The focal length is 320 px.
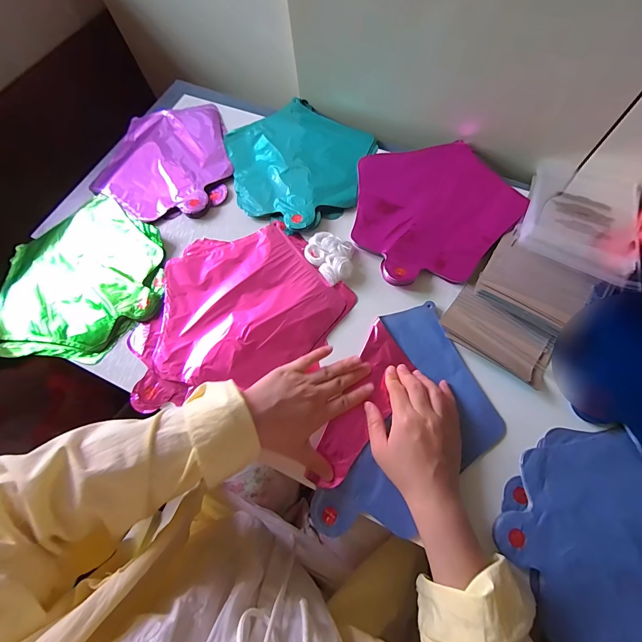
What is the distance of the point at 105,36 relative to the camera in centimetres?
84.2

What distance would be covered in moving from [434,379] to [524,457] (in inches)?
4.65

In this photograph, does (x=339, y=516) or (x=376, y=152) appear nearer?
(x=339, y=516)

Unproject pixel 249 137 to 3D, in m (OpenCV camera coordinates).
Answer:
(-0.119, -0.309, 0.543)

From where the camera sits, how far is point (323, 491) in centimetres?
34.4

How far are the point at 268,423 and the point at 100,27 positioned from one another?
43.64 inches

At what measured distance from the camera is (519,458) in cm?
34.2

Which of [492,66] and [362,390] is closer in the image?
[362,390]

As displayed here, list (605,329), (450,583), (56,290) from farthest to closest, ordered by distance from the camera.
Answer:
(56,290), (605,329), (450,583)

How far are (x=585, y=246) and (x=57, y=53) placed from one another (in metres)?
1.153

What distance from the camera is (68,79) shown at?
2.640 feet

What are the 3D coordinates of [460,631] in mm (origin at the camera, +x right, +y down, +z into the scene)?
(113, 251, 261)

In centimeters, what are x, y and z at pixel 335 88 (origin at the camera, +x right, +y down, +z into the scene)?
(2.6, -41.3, 57.5)

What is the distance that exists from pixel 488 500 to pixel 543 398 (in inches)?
4.97

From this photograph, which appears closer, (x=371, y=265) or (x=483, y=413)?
(x=483, y=413)

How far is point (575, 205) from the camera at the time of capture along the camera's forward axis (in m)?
0.433

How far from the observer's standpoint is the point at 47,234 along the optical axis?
19.88 inches

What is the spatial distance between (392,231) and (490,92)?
1.209 ft

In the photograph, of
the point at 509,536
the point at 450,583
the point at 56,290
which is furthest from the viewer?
the point at 56,290

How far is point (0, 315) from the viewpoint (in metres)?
0.436

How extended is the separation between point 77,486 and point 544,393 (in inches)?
17.93

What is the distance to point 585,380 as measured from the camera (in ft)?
1.208

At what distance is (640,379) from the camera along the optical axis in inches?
14.08
